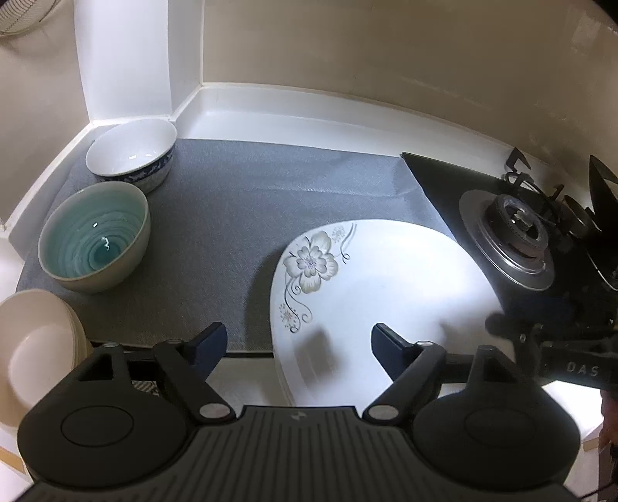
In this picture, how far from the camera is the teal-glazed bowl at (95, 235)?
24.6 centimetres.
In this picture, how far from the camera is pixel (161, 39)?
25.7 centimetres.
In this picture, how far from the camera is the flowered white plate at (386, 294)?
24.8 centimetres.
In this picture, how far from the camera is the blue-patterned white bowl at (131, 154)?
31.4 centimetres.
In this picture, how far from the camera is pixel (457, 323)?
23.3 centimetres.
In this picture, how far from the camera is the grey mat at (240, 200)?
31.7 centimetres.
